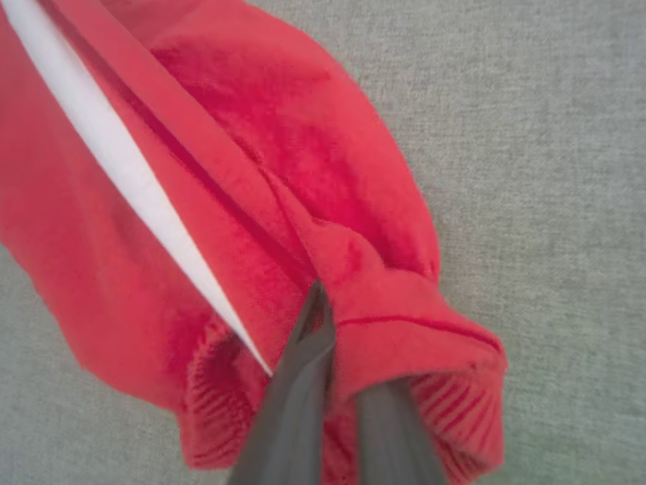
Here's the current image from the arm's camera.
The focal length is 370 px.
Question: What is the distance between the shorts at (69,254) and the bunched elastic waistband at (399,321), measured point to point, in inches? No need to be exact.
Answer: My estimate is 6 inches.

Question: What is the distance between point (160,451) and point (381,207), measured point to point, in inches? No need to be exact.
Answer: My estimate is 5 inches.

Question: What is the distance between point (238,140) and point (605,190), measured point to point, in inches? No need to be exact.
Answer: My estimate is 5 inches.

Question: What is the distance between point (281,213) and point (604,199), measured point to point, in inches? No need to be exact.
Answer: My estimate is 4 inches.

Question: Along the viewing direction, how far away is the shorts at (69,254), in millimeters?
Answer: I'd say 156 millimeters.

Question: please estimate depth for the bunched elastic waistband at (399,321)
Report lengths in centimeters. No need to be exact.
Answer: Looks like 8 centimeters.

